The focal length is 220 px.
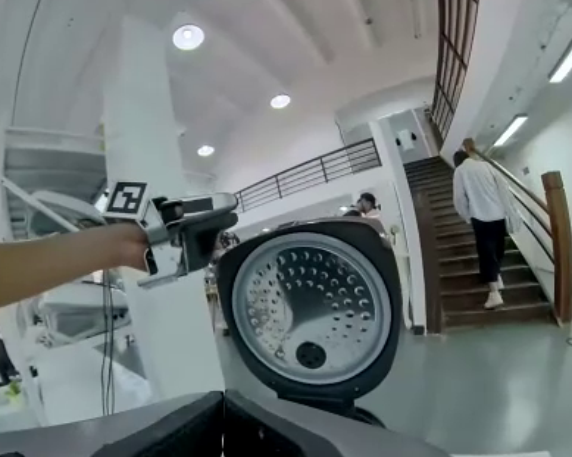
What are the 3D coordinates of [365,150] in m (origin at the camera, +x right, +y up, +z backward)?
(2.204, 2.163, -6.328)

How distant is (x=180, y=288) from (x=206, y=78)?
21.296 feet

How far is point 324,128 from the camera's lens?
682.3 centimetres

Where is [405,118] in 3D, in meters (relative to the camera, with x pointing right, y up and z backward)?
(3.535, 3.279, -6.405)

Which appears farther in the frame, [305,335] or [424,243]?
[424,243]

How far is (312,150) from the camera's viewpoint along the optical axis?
270.67 inches

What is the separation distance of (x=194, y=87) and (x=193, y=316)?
670.6 centimetres

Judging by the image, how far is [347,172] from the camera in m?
6.478

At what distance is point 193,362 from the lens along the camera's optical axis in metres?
0.677

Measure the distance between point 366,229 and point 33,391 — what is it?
1.018 metres

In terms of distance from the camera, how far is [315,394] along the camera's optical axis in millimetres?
293

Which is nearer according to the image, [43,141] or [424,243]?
[43,141]

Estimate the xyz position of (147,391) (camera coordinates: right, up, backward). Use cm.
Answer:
(-69.4, -84.1, -79.5)

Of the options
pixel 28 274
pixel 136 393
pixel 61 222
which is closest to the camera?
pixel 28 274

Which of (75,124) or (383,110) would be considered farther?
(383,110)

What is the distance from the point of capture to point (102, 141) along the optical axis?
84.0 cm

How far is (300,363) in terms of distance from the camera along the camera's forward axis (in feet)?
1.032

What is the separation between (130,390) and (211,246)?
3.889 ft

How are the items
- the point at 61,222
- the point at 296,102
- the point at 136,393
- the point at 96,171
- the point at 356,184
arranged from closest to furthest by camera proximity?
the point at 61,222 → the point at 136,393 → the point at 96,171 → the point at 356,184 → the point at 296,102

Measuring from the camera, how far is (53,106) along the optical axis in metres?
1.208

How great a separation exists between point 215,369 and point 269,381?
1.933 ft

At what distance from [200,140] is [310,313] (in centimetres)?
807.4

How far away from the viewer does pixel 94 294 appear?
653 mm
